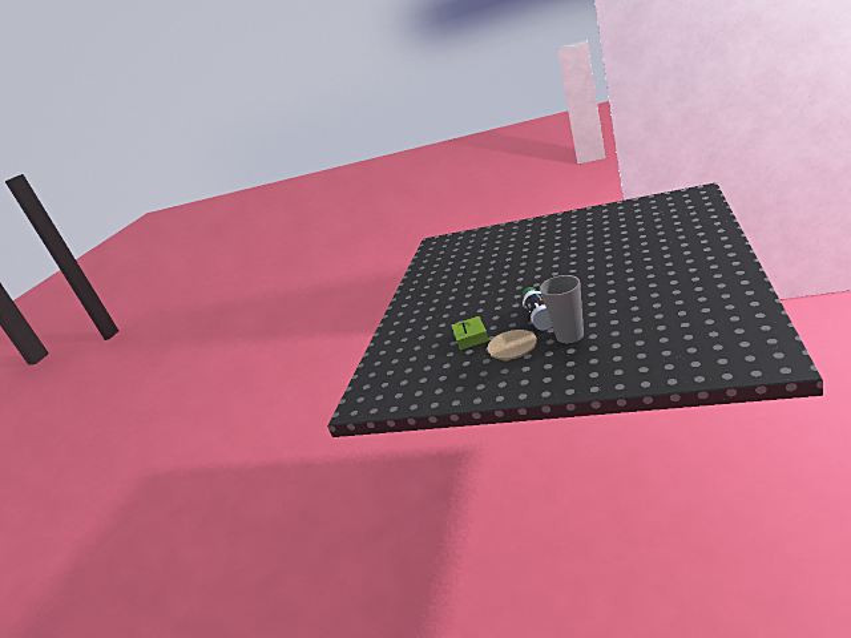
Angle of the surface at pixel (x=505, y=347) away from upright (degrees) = 90 deg
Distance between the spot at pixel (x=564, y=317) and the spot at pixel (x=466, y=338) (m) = 0.198 meters
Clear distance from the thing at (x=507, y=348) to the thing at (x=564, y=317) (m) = 0.035 meters
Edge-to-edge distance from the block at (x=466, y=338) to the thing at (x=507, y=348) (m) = 0.008 meters
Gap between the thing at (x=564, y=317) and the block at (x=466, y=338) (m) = 0.127 meters
